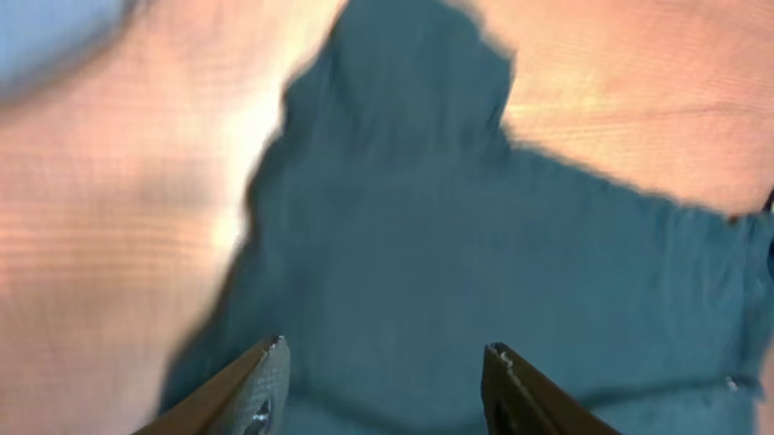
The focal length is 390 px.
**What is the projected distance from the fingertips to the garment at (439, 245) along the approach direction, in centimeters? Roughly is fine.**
17 cm

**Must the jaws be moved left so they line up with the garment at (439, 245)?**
nope

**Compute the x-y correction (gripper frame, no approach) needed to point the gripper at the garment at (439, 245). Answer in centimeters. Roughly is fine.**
4 cm right, then 7 cm down

